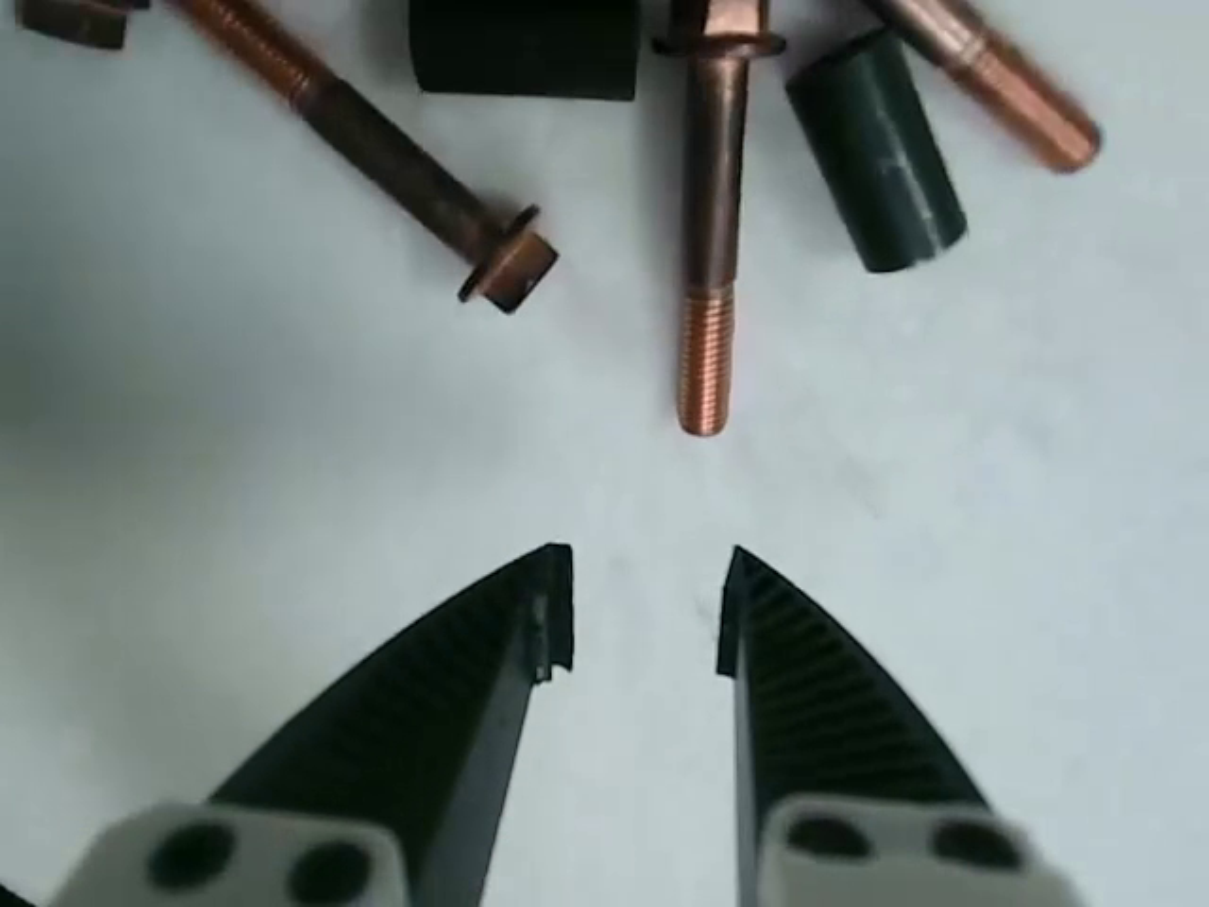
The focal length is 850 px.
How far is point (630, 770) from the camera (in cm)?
20.6
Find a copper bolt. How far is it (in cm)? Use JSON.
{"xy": [711, 227], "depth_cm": 14.2}
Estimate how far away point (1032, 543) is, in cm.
17.7
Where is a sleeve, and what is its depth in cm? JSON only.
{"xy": [875, 154], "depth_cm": 13.6}
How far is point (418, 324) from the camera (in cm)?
16.1
